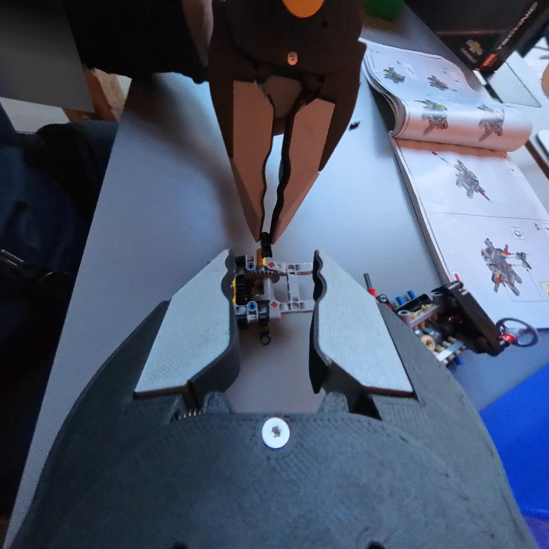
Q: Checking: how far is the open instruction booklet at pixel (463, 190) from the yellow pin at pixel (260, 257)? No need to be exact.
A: 28 centimeters
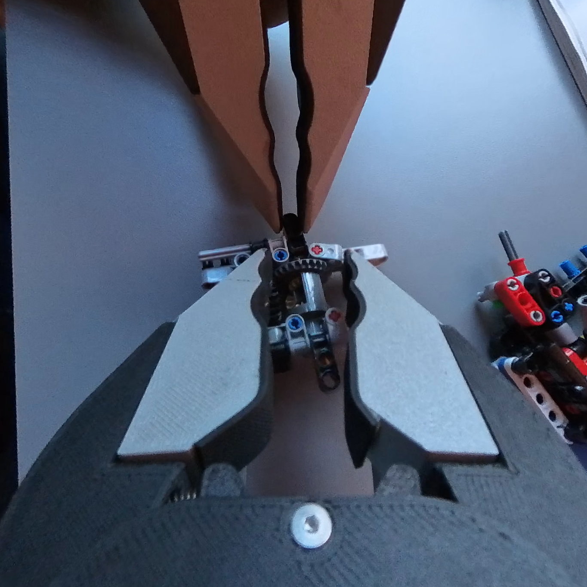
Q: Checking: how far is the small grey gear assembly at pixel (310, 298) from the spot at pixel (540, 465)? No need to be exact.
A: 9 centimeters
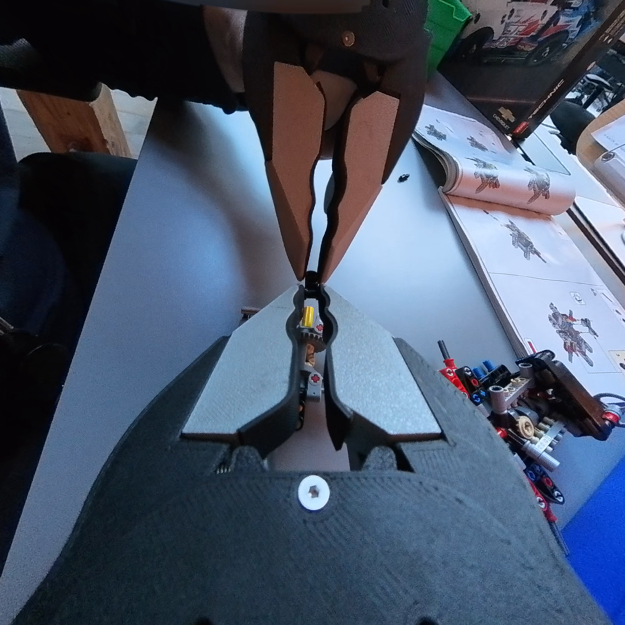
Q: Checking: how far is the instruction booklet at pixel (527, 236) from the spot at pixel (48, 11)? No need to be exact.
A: 51 centimeters
